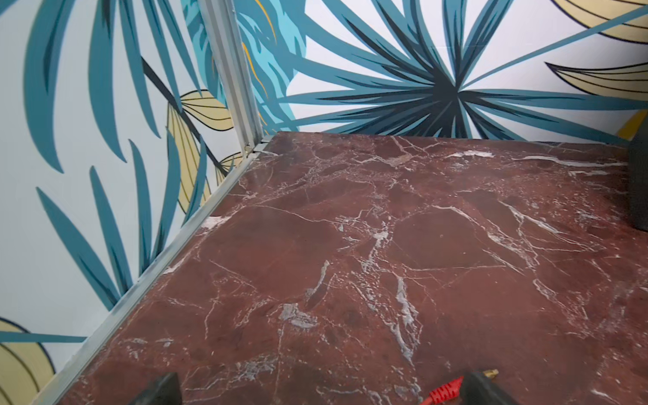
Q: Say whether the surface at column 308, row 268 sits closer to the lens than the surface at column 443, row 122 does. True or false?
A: true
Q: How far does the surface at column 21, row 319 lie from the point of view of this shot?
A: 0.226m
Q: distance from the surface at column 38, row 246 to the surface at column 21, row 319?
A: 0.056m
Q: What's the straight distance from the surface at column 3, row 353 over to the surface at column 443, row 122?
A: 0.516m
